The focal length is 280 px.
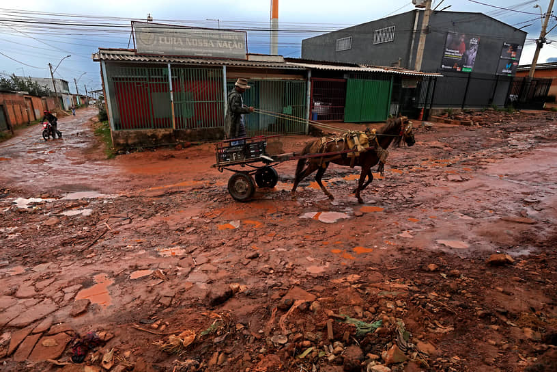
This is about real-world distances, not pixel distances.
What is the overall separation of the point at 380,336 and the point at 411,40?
2358 centimetres

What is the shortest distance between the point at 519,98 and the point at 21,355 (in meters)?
33.4

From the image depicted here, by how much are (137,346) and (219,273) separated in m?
1.25

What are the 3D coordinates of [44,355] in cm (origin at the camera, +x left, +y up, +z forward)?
(196, -141, 238)

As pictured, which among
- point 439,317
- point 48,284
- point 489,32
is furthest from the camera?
point 489,32

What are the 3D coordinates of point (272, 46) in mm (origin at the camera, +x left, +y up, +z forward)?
(476, 11401, 23391)

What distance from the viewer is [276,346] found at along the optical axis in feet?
8.05

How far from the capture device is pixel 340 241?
439cm

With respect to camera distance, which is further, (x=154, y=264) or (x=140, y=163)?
(x=140, y=163)

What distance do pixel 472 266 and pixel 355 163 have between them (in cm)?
278

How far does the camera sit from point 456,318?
2633mm

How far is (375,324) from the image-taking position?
255cm

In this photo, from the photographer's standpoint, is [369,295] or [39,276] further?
[39,276]

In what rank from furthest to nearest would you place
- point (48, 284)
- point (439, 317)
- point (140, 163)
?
1. point (140, 163)
2. point (48, 284)
3. point (439, 317)

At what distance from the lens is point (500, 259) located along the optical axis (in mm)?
3523

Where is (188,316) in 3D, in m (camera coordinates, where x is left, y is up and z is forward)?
(0.89, -1.30, 2.82)

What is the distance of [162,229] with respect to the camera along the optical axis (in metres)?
4.84

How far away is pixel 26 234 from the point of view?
15.3 ft

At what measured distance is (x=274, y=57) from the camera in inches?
570

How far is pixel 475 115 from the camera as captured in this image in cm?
1950

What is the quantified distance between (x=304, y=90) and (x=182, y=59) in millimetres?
5833

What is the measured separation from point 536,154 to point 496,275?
914 centimetres
